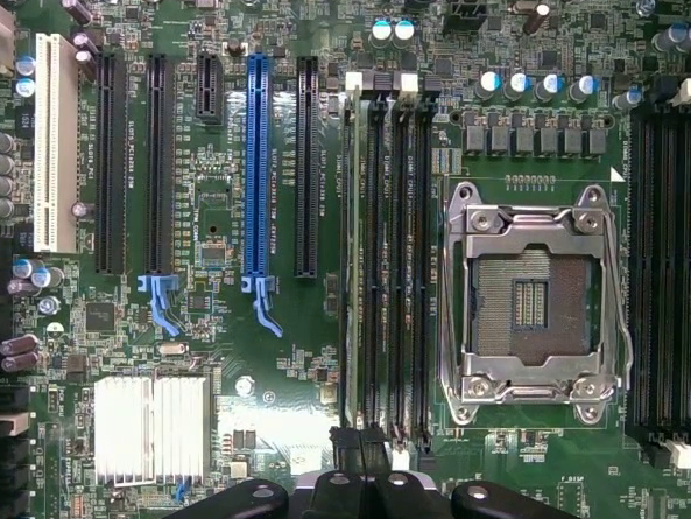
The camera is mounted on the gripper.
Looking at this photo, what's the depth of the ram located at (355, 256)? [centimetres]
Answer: 19.2 cm.
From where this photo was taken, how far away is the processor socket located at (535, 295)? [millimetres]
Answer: 197 mm.
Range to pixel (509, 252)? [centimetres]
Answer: 19.2 cm.
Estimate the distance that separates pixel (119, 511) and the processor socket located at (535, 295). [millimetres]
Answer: 201 mm.
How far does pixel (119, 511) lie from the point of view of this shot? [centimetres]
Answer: 19.0 cm.
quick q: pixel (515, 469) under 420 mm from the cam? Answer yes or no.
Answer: Yes.
